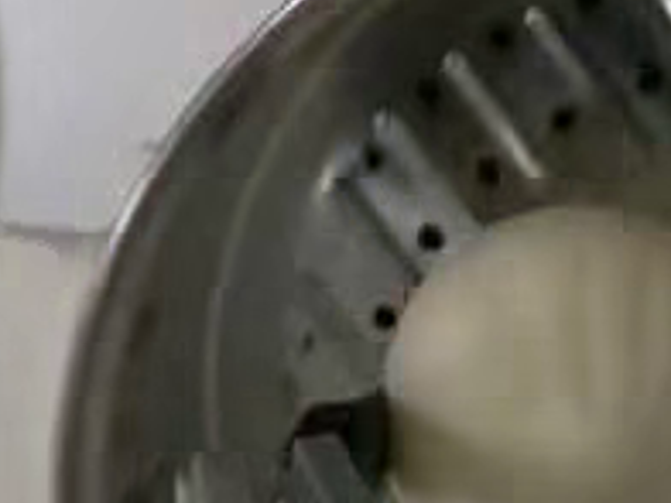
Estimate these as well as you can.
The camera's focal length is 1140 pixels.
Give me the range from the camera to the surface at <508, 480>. 8.6 inches
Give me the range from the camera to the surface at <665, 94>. 10.3 inches
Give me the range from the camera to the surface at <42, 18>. 18.1 inches
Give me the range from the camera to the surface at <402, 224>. 11.4 inches
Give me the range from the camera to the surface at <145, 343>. 10.3 inches
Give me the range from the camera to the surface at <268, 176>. 11.3 inches
